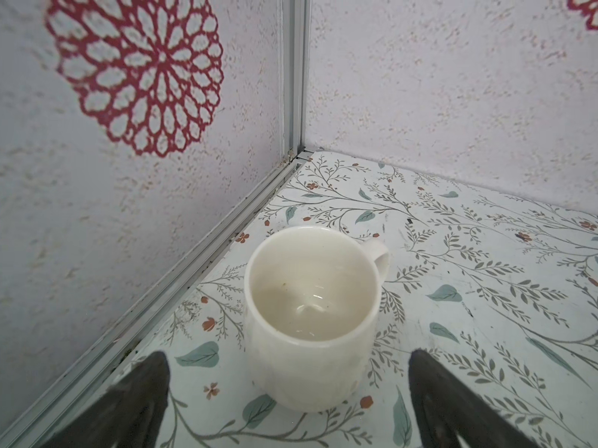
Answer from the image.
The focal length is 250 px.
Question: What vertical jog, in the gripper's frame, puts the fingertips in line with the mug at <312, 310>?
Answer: 74 millimeters down.

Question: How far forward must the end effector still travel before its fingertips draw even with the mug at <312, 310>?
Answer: ~100 millimeters.

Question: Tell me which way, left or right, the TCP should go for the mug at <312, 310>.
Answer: Right.

